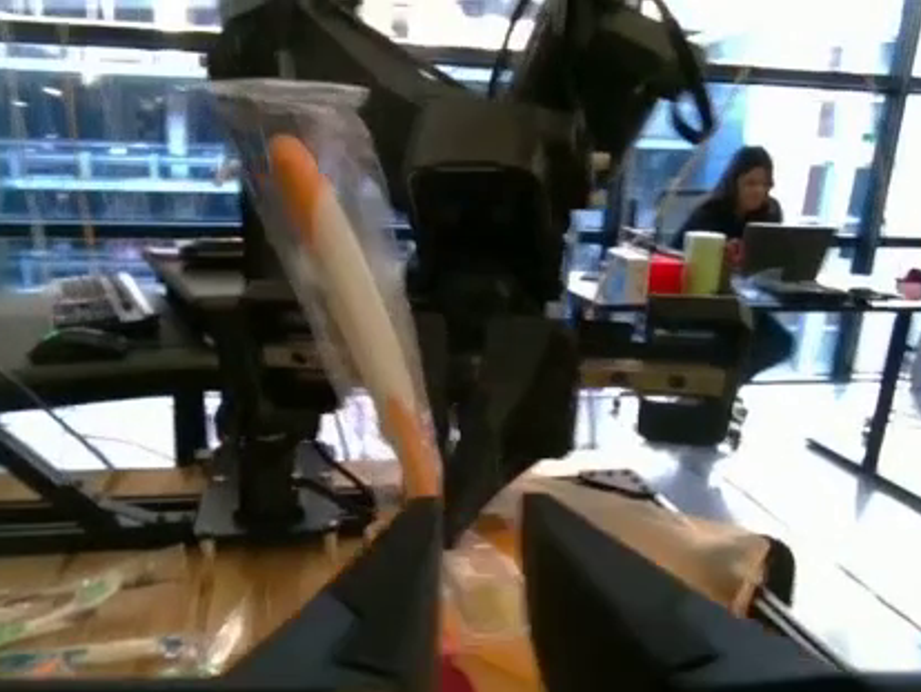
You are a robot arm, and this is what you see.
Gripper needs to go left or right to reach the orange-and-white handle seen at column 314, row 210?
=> Confirmed: left.
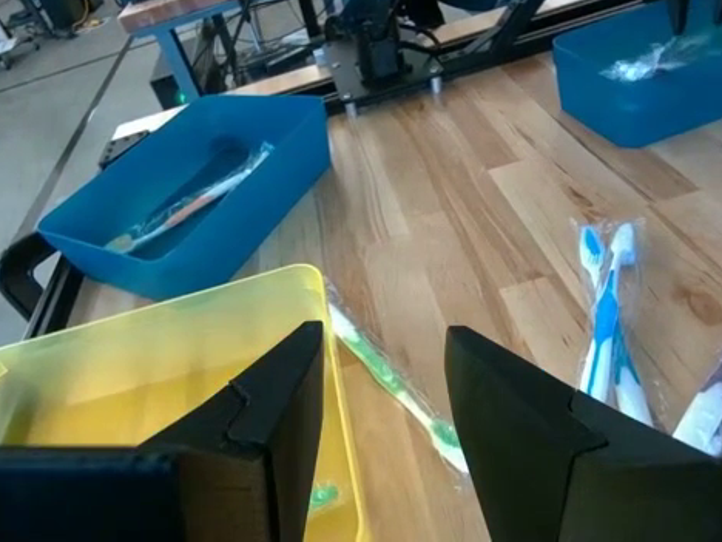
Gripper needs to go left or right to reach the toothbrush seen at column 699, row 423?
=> Confirmed: right.
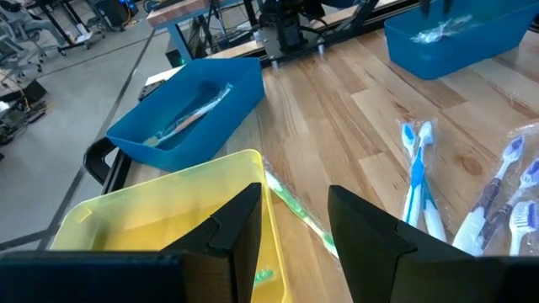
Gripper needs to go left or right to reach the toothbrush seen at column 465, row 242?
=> Confirmed: right.
